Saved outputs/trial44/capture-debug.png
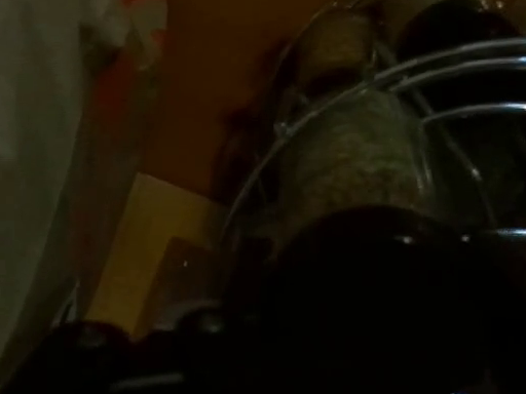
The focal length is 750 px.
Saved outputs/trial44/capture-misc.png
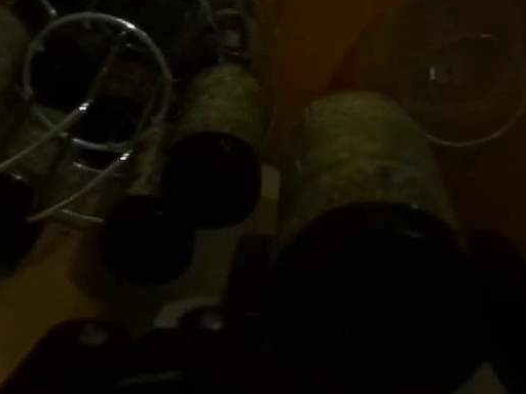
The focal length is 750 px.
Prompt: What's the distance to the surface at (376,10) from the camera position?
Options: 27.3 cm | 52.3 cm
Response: 52.3 cm

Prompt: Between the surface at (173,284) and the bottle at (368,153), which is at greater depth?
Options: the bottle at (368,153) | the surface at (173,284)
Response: the surface at (173,284)

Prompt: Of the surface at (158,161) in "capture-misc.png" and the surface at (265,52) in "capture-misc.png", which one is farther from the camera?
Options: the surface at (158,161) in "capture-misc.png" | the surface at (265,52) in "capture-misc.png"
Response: the surface at (265,52) in "capture-misc.png"

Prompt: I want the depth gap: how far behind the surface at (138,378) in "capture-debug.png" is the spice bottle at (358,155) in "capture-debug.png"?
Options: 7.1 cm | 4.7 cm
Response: 7.1 cm

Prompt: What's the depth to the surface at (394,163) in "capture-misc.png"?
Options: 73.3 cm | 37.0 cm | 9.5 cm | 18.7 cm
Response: 18.7 cm

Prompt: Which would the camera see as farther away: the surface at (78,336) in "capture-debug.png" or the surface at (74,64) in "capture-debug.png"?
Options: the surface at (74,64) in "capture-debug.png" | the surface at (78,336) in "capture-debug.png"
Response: the surface at (74,64) in "capture-debug.png"

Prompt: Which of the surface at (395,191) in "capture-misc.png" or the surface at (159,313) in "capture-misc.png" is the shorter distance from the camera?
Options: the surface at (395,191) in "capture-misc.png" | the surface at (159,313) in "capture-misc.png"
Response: the surface at (395,191) in "capture-misc.png"

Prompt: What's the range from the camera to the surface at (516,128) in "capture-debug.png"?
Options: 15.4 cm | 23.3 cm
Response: 23.3 cm

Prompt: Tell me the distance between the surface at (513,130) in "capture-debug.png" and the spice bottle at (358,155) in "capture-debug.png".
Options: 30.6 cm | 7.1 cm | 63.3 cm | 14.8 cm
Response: 7.1 cm

